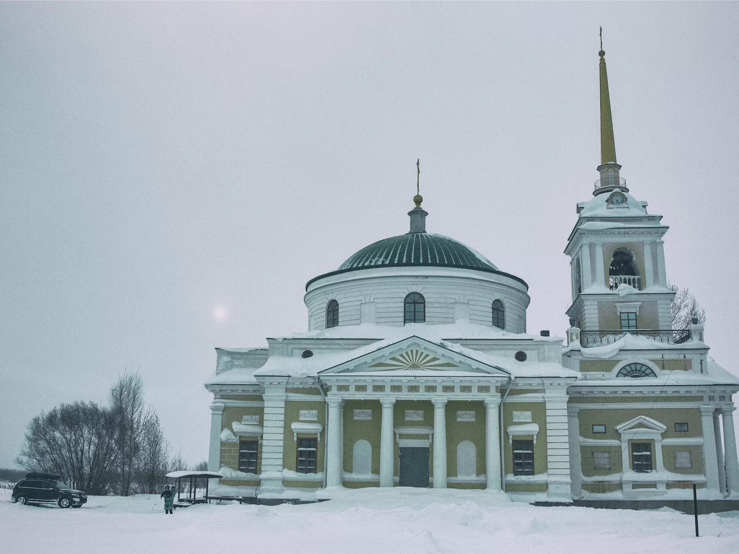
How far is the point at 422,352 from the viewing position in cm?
2844

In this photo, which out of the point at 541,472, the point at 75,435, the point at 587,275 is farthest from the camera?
the point at 75,435

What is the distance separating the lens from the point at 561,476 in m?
28.2

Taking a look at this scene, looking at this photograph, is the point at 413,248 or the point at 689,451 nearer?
the point at 689,451

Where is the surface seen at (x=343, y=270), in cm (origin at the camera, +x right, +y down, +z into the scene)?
(-125, -32, 3518)

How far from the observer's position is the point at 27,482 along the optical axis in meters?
24.5

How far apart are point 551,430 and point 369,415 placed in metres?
7.13

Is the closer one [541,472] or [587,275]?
[541,472]

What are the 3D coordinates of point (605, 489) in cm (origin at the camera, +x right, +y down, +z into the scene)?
(969, 872, 3031)

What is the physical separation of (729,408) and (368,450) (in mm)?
15279

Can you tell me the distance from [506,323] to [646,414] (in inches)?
292

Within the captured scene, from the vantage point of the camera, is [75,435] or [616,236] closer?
[616,236]

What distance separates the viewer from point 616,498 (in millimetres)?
29956

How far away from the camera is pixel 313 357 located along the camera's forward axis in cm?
3117

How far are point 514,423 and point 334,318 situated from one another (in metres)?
10.5

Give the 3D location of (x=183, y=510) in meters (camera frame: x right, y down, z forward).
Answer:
(-5.78, 7.28, 23.23)

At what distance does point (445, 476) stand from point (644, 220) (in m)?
15.6

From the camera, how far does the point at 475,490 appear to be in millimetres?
26750

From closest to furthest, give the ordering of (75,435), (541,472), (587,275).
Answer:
(541,472) < (587,275) < (75,435)

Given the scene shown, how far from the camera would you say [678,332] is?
107 feet

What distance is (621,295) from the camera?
33.2 meters

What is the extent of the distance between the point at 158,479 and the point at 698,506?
119 ft

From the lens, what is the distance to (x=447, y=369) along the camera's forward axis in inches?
1116
